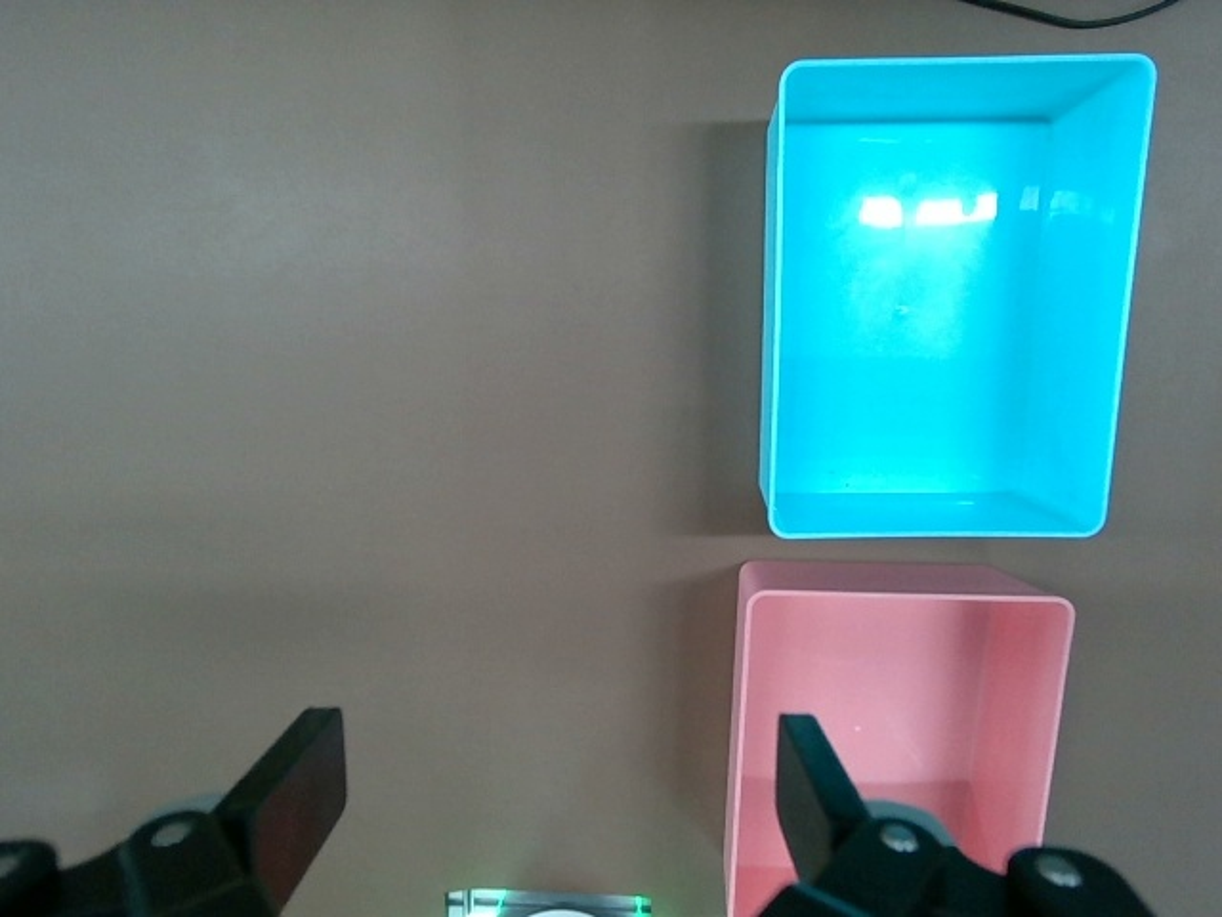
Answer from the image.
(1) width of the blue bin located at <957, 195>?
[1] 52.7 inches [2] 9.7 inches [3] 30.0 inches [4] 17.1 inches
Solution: 2
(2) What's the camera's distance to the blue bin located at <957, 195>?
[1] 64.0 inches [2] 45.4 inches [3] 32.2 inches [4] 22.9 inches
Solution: 4
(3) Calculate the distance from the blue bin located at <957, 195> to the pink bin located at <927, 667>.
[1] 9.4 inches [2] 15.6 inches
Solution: 2
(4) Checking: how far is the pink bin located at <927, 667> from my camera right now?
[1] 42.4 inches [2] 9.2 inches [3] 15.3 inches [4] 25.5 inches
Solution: 4
